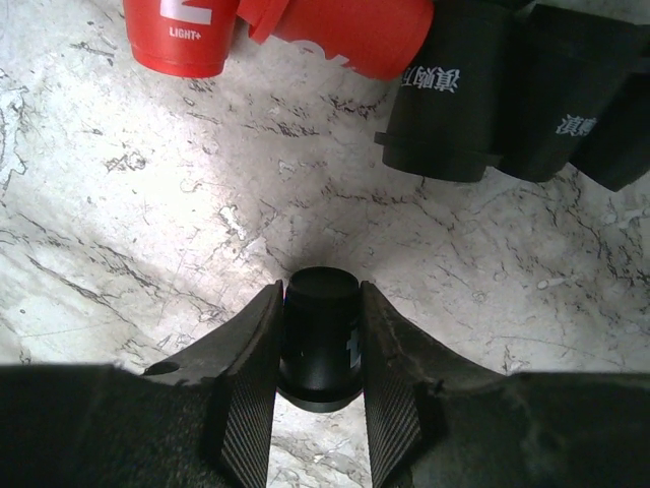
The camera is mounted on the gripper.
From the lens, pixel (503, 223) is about 15.3 centimetres away.
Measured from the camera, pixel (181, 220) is 14.4 centimetres away.
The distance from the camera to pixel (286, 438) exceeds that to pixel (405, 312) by 3.7 centimetres.
